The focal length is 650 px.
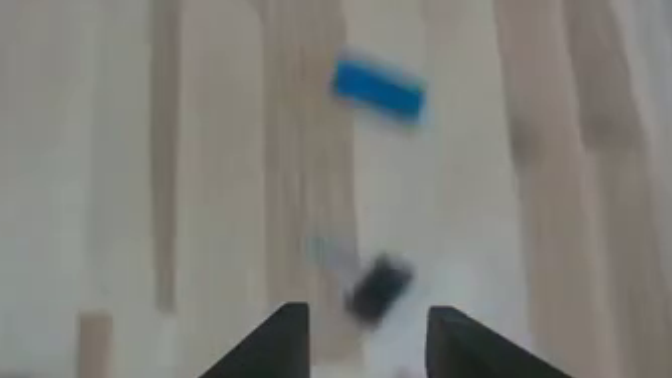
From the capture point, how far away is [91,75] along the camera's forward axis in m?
0.335

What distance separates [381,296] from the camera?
0.318 m

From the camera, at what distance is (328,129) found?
34.7 centimetres

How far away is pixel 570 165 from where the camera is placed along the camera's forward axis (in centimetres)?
36.4

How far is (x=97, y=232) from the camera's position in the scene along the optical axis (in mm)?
310

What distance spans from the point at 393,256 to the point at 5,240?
189mm

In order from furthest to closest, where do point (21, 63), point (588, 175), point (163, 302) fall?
point (588, 175) → point (21, 63) → point (163, 302)

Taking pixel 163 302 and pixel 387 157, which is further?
pixel 387 157

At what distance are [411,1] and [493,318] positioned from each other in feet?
0.604

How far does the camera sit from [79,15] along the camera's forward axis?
1.129ft

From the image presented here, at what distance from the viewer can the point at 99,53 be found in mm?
339

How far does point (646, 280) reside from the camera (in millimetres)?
349

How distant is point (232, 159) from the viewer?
333 millimetres

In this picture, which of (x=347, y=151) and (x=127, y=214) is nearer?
(x=127, y=214)

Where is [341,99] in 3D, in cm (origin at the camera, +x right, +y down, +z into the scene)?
(0.2, -4.8, 35.3)

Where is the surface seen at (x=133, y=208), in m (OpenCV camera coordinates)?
(-0.100, 0.010, 0.317)

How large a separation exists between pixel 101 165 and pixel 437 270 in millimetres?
177

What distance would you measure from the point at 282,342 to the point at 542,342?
0.892 feet

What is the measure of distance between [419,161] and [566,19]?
133mm

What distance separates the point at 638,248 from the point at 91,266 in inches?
11.15

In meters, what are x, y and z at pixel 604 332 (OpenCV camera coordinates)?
(0.137, 0.074, 0.336)

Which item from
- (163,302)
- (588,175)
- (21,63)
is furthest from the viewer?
(588,175)

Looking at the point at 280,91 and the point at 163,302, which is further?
the point at 280,91
